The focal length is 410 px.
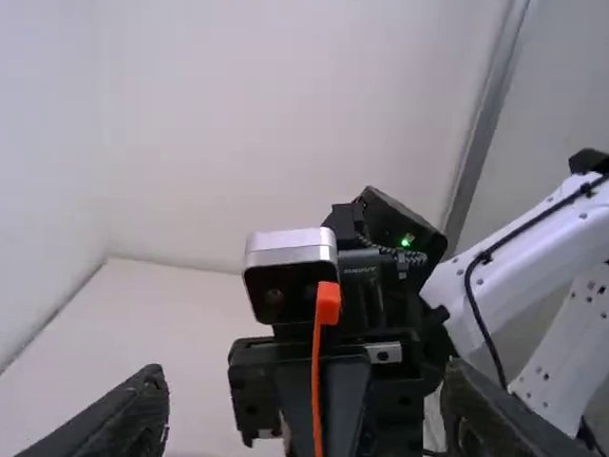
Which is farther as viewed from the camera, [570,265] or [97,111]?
[97,111]

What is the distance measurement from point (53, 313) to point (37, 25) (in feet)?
1.653

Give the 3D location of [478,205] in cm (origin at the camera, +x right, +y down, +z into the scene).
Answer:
(38.6, -5.1, 91.3)

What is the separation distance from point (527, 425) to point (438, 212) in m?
0.924

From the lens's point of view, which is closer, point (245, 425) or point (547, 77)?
point (245, 425)

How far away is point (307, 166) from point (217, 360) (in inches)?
17.41

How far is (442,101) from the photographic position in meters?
0.852

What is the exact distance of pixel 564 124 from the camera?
0.842 metres

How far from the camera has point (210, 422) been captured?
1.986ft

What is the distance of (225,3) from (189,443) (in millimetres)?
762

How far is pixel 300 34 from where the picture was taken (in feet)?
2.642

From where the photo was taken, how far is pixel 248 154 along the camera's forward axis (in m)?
0.899

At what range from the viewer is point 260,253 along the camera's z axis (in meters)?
0.183

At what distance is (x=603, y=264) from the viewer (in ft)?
1.244

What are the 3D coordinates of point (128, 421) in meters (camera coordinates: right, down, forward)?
(-0.032, 0.035, 0.073)

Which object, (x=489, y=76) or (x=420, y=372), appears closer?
(x=420, y=372)

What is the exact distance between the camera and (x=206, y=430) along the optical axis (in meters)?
0.592
